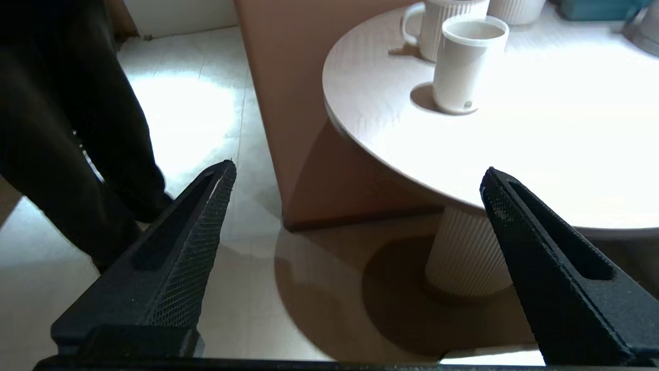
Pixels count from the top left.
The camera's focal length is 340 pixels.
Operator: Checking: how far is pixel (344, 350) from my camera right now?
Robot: ~0.947 meters.
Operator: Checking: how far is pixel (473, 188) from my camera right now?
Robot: ~0.357 meters.
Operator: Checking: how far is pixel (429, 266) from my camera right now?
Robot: ~1.008 meters.
